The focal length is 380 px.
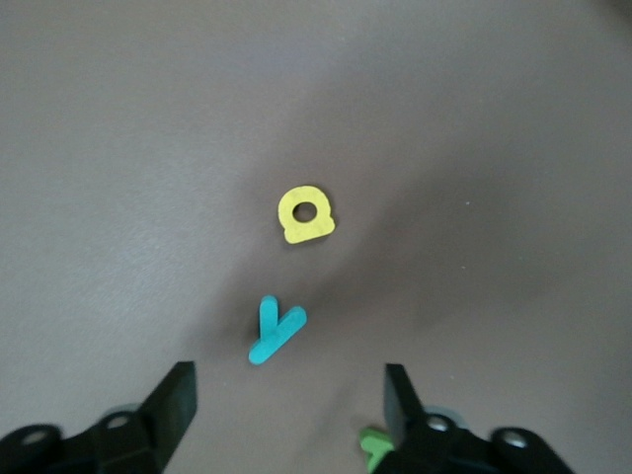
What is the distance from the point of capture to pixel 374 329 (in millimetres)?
197

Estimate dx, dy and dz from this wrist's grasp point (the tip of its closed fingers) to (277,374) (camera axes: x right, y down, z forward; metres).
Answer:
(-0.010, 0.010, 0.032)

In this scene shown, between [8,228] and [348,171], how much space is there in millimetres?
165

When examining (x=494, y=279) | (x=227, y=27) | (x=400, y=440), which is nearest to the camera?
(x=400, y=440)

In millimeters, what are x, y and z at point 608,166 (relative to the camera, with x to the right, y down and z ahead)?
(149, -37, 194)

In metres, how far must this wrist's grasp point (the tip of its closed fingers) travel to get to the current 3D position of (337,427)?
0.059

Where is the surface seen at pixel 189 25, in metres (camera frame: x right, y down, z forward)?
(-0.060, -0.099, 0.175)

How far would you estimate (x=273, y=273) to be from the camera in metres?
0.190

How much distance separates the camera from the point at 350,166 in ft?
0.612

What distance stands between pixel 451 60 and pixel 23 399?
0.270m

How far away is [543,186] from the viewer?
19.4cm

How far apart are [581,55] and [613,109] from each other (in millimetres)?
32

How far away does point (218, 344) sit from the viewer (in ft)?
0.632

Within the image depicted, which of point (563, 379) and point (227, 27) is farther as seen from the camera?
point (563, 379)

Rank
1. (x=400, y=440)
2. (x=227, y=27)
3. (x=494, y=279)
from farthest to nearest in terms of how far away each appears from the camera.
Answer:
1. (x=494, y=279)
2. (x=227, y=27)
3. (x=400, y=440)

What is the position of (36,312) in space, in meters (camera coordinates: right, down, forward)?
(-0.138, 0.036, 0.185)

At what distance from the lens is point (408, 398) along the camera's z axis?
123 mm

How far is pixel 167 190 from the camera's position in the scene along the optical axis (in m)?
0.183

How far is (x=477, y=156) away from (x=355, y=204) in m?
0.066

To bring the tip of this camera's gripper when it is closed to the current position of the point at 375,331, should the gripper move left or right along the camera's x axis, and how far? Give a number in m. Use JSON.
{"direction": "right", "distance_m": 0.040}

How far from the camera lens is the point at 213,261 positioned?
0.188 meters

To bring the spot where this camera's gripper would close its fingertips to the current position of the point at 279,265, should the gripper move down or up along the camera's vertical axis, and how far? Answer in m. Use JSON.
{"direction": "up", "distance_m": 0.047}

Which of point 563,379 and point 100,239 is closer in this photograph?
point 100,239

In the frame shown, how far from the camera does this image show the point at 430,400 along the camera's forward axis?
0.203 meters

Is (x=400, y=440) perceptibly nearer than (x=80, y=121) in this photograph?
Yes

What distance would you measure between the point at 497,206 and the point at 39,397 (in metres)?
0.250

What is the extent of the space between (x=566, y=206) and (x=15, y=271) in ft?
0.907
